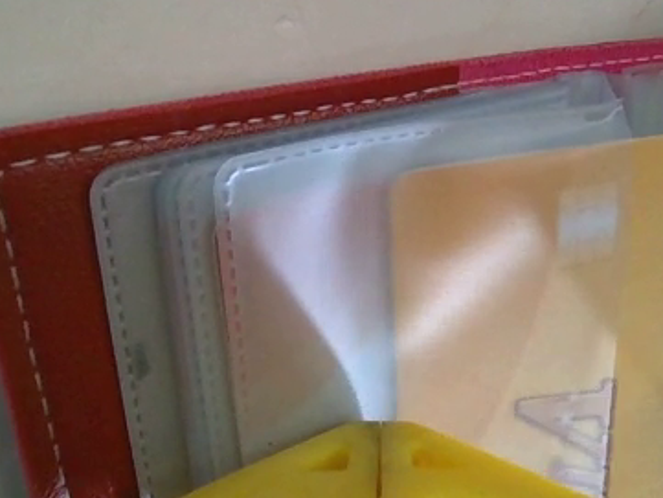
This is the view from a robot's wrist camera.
distance from camera to the point at column 450, row 217?
a: 4 centimeters
b: 34 centimeters
c: 17 centimeters
d: 8 centimeters
d
how far away is the point at column 415, row 379 from the orange-yellow credit card at column 570, row 285
a: 8 centimeters
b: 4 centimeters
c: 1 centimeter
d: 2 centimeters
d
Can you tell how far the point at column 48, row 59 is from the camera?
a: 15 centimeters
b: 7 centimeters
b
